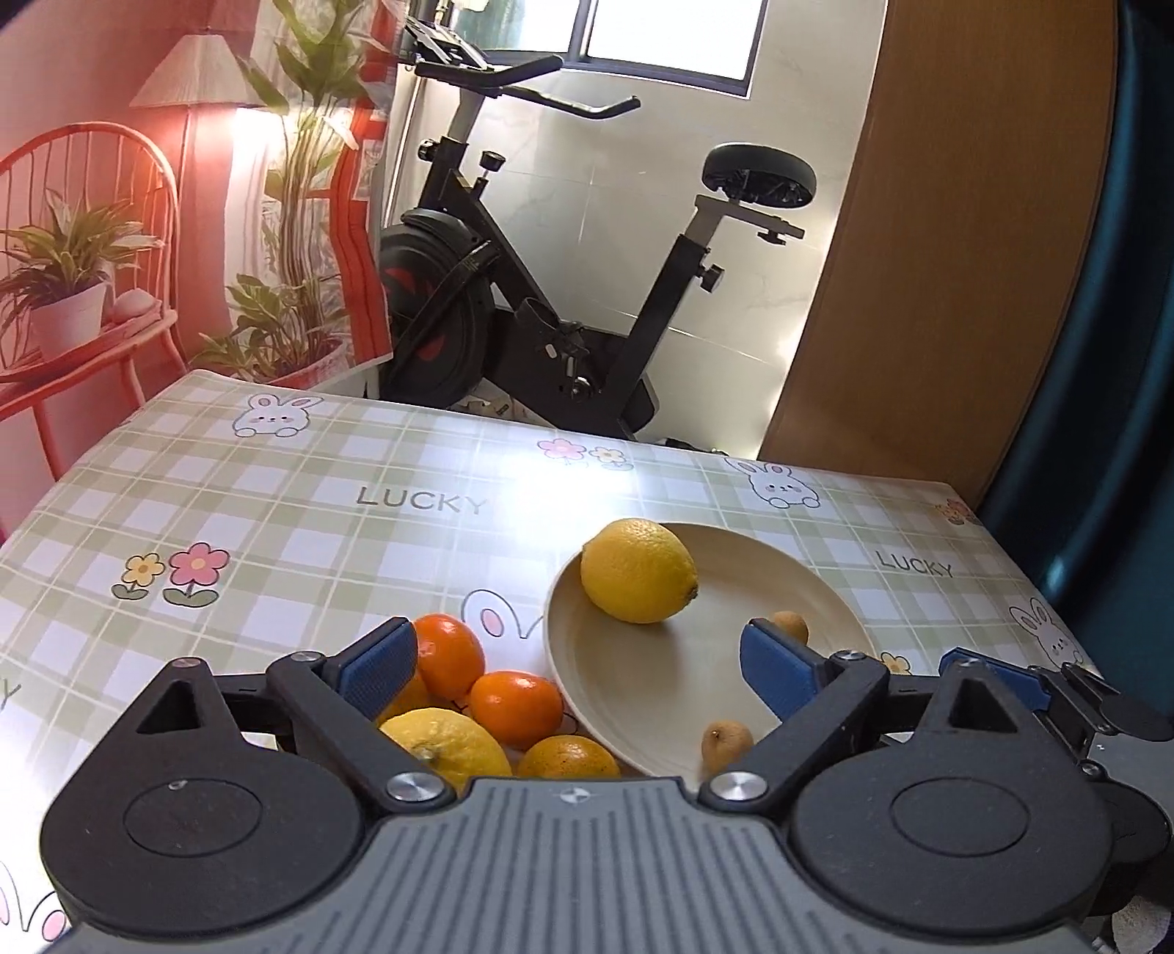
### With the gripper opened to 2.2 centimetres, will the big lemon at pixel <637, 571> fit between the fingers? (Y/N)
N

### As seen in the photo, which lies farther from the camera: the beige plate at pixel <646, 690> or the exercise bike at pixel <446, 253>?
the exercise bike

